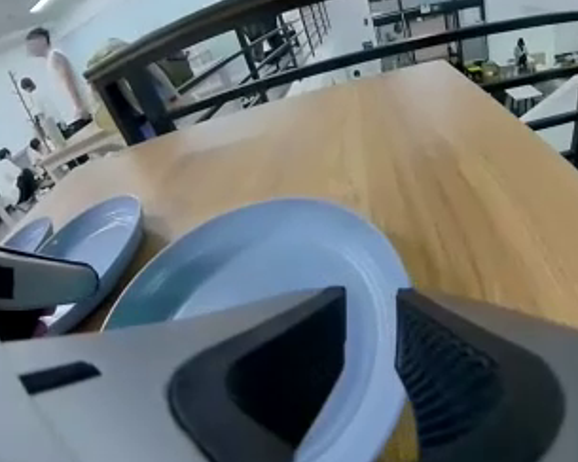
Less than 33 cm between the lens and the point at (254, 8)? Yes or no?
No.
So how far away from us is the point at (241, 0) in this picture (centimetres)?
54.7 cm.
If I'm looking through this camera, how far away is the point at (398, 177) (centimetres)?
28.0 cm.
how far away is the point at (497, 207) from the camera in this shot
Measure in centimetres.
19.8 cm.
